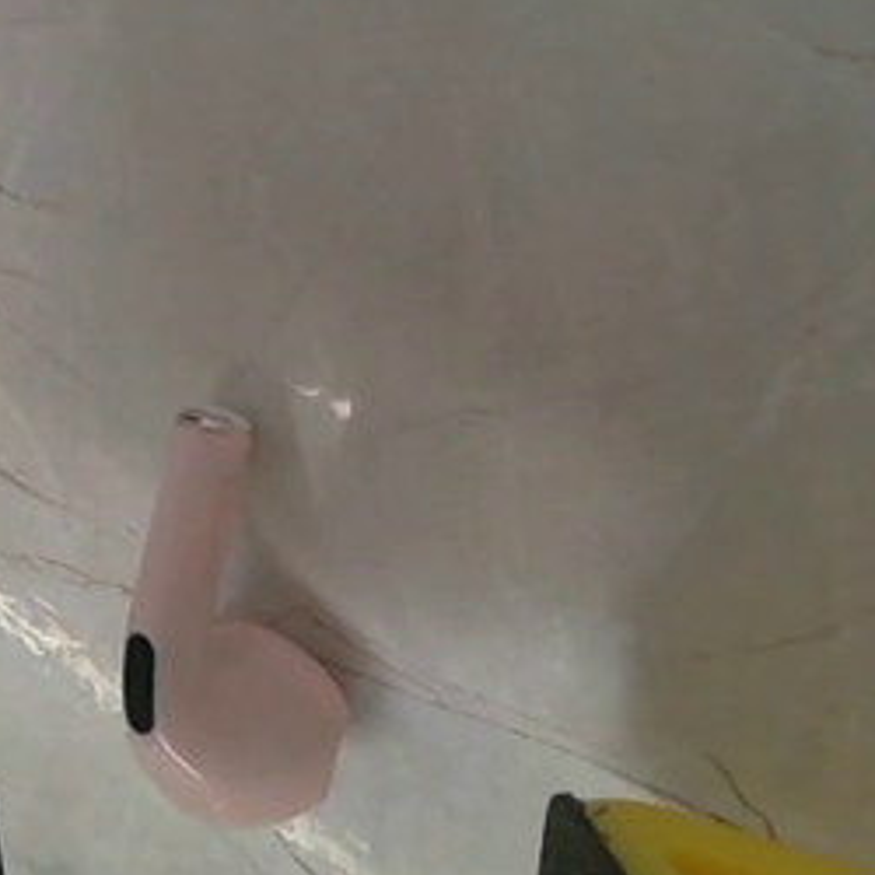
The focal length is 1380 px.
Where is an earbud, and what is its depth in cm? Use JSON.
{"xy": [236, 715], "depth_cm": 11.1}
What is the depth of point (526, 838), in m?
0.110
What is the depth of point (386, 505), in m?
0.106
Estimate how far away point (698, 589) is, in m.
0.095
